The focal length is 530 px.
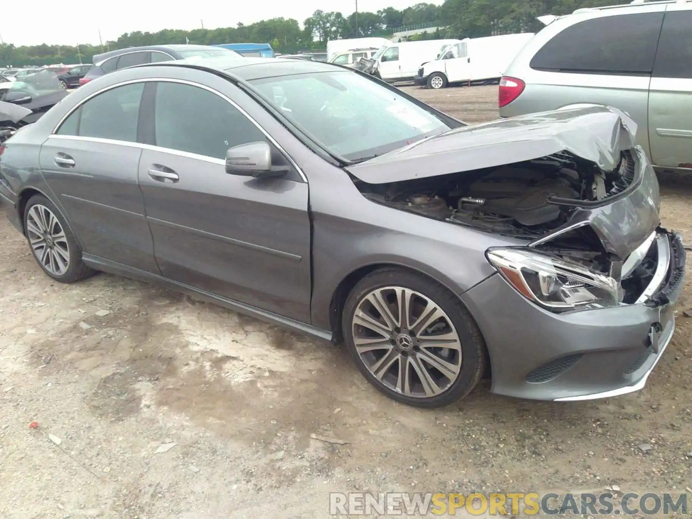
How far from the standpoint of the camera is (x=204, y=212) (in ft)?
9.89

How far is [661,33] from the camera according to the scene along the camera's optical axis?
196 inches

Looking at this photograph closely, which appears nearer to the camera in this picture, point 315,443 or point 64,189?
point 315,443

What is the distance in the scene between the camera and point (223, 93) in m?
3.01

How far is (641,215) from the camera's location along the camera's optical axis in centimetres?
251

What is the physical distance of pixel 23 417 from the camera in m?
2.78

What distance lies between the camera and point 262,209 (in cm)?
278

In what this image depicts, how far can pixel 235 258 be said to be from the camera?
3003 millimetres

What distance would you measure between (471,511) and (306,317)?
125 cm

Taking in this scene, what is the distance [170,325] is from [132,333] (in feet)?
0.81

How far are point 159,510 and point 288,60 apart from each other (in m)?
2.86

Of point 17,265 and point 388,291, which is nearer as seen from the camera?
point 388,291

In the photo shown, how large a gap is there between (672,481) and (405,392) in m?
1.17

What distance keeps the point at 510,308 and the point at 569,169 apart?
1.07m

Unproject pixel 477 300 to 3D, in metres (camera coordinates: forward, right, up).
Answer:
(2.25, 0.56, -0.18)

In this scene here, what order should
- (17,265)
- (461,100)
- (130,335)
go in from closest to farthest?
(130,335)
(17,265)
(461,100)

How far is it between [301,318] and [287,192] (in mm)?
703

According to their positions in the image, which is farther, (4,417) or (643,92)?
(643,92)

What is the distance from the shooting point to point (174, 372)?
309 centimetres

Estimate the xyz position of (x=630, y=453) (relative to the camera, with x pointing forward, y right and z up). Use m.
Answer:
(2.32, 1.24, -0.85)

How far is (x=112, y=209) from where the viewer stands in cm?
350

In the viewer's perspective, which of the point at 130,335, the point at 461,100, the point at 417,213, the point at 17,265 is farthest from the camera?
the point at 461,100

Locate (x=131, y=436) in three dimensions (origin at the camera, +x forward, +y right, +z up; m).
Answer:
(2.60, -1.07, -0.88)
